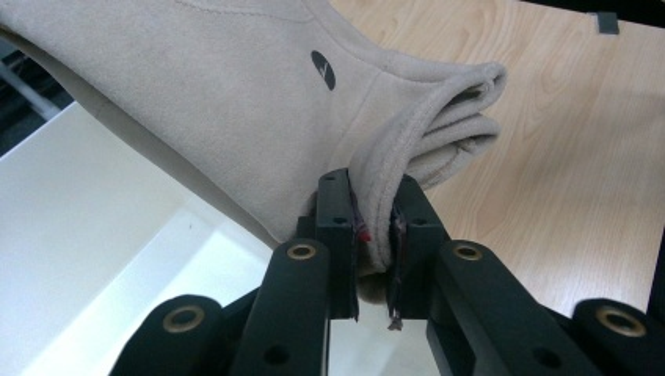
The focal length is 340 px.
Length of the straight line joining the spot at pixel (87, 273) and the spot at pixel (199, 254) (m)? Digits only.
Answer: 0.092
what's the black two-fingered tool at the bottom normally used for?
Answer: gripping and picking things up
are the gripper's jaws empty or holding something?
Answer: they're closed on a bunched-up part of some soft fabric.
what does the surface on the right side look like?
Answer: light wood grain
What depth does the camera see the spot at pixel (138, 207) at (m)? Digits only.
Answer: 0.307
